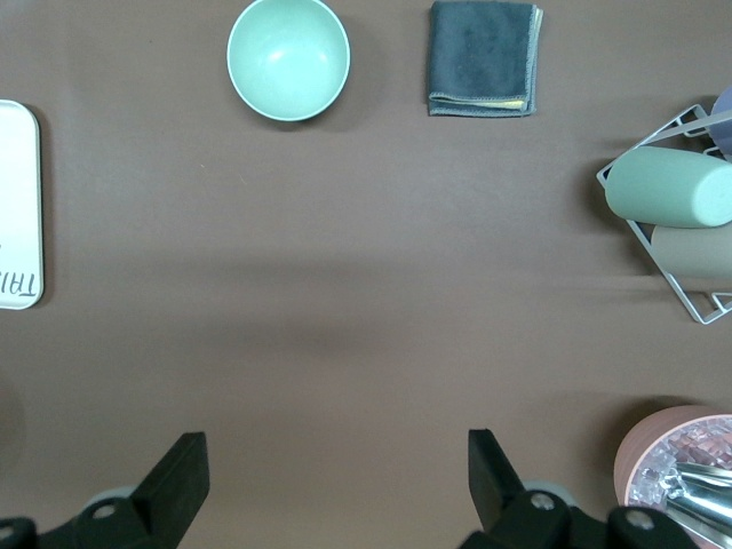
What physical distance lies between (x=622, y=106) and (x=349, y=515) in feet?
2.049

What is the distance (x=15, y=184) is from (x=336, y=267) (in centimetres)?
43.1

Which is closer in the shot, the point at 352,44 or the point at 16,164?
the point at 352,44

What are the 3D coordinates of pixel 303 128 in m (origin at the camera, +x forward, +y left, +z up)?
(0.542, 0.080, 0.181)

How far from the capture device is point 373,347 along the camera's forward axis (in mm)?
571

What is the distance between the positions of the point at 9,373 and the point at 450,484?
24.52 inches

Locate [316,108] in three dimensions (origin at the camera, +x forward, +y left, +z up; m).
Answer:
(0.508, 0.061, 0.194)

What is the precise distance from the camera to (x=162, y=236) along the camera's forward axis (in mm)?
570

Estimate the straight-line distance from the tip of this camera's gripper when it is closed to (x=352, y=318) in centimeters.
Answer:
40.4

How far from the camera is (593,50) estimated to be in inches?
20.07

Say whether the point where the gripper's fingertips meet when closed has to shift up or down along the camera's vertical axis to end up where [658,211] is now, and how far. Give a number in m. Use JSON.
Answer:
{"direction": "up", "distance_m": 0.123}

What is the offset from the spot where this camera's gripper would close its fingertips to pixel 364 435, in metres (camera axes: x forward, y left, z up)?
(0.423, -0.005, -0.151)

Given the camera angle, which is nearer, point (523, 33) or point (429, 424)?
point (523, 33)

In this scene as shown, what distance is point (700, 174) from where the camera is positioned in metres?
0.377

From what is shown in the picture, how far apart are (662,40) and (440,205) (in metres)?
0.312

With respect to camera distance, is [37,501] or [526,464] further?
[37,501]

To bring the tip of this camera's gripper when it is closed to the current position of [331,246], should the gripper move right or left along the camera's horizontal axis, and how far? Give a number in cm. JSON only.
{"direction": "left", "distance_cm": 3.7}

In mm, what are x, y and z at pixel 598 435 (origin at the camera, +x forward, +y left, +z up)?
(566, -297, -205)

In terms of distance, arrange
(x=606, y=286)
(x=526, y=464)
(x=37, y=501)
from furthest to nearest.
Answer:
(x=37, y=501), (x=526, y=464), (x=606, y=286)

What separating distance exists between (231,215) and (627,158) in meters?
0.458

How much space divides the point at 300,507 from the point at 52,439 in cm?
36.2

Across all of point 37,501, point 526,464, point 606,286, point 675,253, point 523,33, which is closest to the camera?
point 675,253

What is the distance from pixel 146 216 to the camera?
1.862 ft

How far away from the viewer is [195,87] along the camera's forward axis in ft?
1.783

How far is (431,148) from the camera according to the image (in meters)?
0.535

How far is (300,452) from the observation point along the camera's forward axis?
595 millimetres

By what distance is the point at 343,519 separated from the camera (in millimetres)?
603
